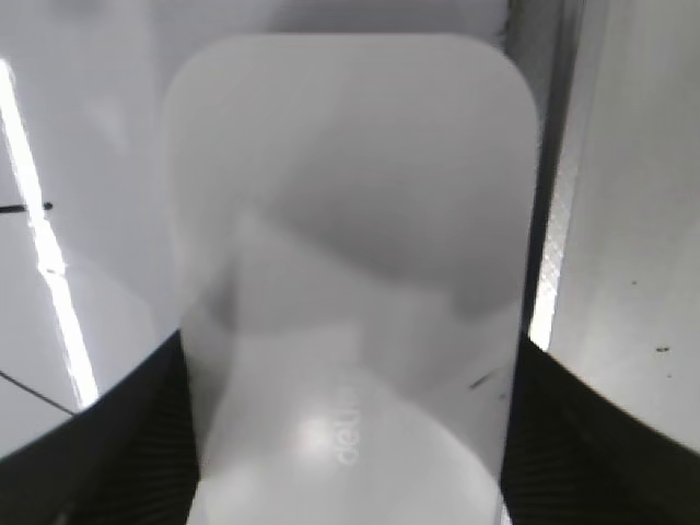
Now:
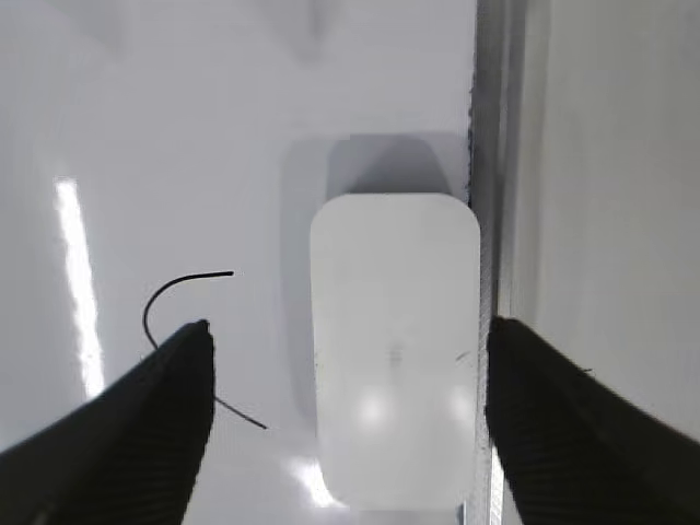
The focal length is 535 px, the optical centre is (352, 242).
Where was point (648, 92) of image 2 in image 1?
out of view
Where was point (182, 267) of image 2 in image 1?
out of view
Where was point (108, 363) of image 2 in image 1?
out of view
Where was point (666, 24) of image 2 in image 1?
out of view
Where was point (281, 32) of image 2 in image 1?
out of view
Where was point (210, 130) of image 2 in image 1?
out of view
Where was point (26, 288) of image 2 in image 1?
out of view
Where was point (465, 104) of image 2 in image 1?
out of view
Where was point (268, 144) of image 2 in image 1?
out of view
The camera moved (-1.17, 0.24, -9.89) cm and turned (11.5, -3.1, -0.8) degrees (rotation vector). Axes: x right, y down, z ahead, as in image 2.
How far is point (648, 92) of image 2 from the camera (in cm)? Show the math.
Match in image 1: out of view, so can't triangulate
Depth by eye ≈ 20.0 cm
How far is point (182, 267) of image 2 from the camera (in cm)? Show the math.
Match in image 1: out of view, so can't triangulate
Depth by eye ≈ 22.9 cm
